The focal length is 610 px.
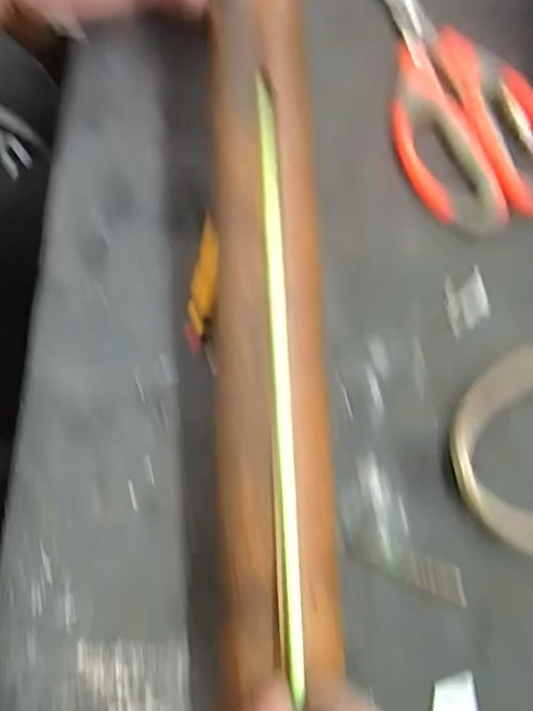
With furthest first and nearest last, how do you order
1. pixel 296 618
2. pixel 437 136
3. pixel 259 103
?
pixel 437 136, pixel 259 103, pixel 296 618

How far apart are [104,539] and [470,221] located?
0.24m

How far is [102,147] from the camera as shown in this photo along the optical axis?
12.70 inches

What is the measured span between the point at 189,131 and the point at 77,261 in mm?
94

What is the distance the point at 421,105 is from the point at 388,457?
7.41 inches

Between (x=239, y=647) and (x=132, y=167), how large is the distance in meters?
0.24

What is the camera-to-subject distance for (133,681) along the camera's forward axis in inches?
9.90

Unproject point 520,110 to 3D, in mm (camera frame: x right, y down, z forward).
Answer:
(134, -129, 356)

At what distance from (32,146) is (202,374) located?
48.3 cm

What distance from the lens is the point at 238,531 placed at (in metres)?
0.24

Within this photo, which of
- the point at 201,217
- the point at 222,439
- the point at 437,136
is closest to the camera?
the point at 222,439

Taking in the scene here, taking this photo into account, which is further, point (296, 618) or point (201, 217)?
point (201, 217)

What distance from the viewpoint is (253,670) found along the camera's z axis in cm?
21.8

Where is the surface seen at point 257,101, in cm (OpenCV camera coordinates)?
(-0.6, -10.8, 27.5)

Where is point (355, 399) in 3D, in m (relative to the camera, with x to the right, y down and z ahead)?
(0.042, 0.022, 0.301)

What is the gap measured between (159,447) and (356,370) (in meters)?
0.10

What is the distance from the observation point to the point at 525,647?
11.03 inches

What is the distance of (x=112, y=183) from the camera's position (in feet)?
1.04

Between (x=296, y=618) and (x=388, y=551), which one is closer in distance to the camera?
(x=296, y=618)

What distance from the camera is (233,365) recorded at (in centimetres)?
25.8

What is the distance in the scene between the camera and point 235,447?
9.71 inches

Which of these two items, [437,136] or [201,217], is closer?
[201,217]

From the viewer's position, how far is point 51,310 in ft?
0.96
